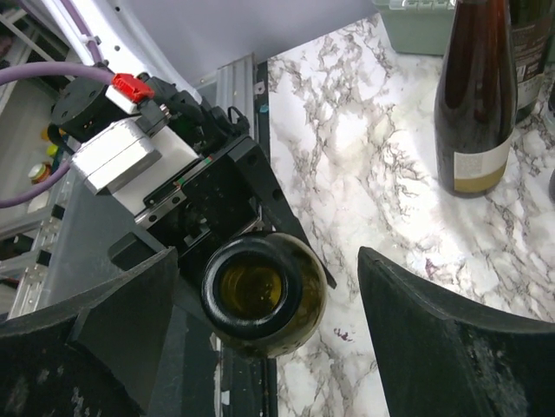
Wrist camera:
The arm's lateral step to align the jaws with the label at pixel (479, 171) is twenty-two centimetres to the right.
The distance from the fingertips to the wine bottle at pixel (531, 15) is thirty-six centimetres.
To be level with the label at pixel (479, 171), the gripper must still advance nineteen centimetres.
